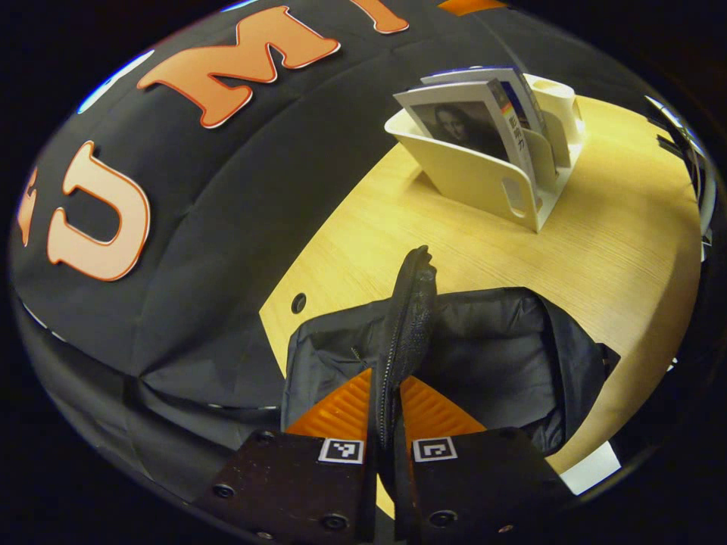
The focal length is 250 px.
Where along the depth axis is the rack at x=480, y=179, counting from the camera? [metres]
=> Around 0.285 m
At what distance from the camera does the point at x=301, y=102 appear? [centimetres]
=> Around 40.1 cm
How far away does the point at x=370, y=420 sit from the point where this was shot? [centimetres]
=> Around 8.4 cm
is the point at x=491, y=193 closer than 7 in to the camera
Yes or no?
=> No
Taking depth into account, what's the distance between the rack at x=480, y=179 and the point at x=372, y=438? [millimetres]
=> Around 345 mm
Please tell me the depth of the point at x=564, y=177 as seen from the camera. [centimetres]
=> Around 28.6 cm
